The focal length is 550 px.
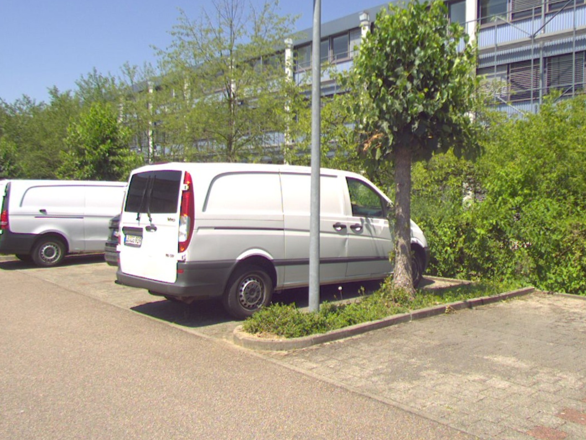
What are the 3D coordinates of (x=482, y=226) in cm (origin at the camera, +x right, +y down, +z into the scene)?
(324, 10, 926)

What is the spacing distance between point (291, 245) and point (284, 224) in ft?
0.95

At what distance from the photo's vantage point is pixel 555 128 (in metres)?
9.72

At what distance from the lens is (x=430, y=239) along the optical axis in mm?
9662

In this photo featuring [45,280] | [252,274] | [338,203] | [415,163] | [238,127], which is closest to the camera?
[252,274]

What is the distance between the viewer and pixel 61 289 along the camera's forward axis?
31.1ft

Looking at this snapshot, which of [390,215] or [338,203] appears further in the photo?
[338,203]

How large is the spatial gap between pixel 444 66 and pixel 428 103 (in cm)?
57

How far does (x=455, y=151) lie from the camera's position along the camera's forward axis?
286 inches

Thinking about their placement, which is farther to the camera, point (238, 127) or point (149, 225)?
point (238, 127)

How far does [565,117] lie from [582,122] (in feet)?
4.29

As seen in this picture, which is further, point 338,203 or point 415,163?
point 338,203

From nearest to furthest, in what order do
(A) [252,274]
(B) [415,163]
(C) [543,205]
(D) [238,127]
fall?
(A) [252,274] < (B) [415,163] < (C) [543,205] < (D) [238,127]

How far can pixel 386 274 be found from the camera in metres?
8.40

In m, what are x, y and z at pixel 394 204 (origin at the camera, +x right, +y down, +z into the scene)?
(1.62, -0.25, 8.69)

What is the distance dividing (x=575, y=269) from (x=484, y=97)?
3100 millimetres

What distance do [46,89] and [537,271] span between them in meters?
30.8

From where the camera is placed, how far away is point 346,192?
7.88 metres

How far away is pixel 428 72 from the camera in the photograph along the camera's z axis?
21.5ft

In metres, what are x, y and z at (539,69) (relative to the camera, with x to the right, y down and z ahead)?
(10.53, -6.22, 22.64)

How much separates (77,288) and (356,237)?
4.93 meters

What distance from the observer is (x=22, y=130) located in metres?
33.0

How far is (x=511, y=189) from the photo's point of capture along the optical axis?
34.1 ft
